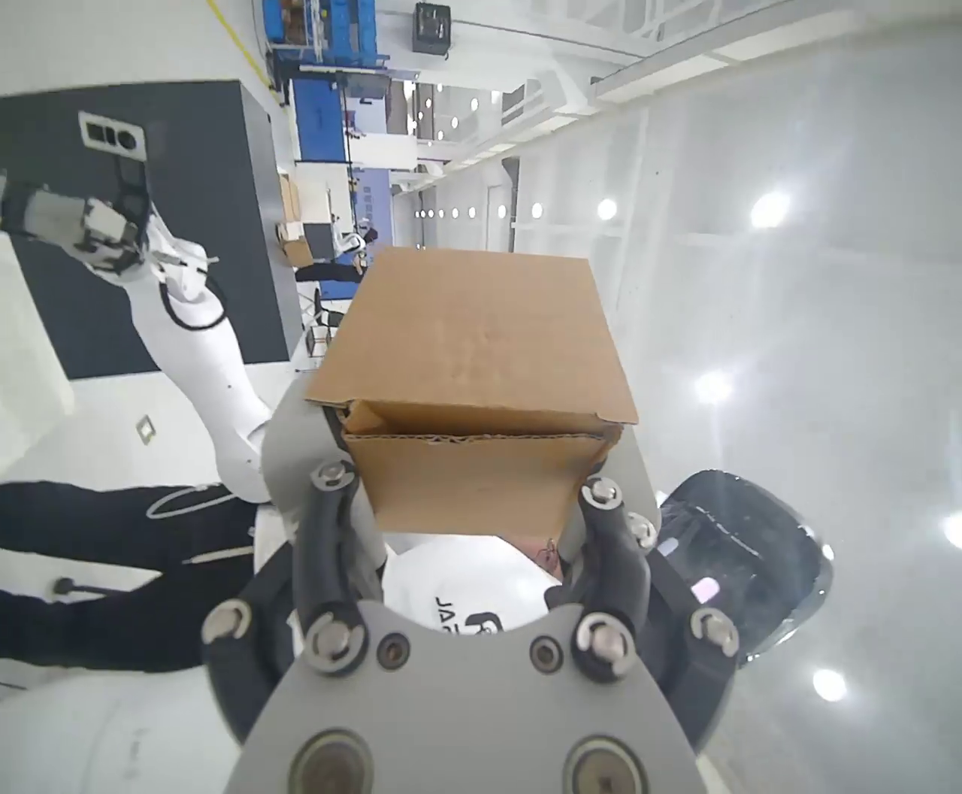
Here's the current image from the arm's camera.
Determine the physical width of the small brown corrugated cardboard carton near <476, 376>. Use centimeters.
Close to 8.5 centimeters.

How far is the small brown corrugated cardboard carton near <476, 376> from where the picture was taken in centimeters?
Estimated at 9.5 centimeters.

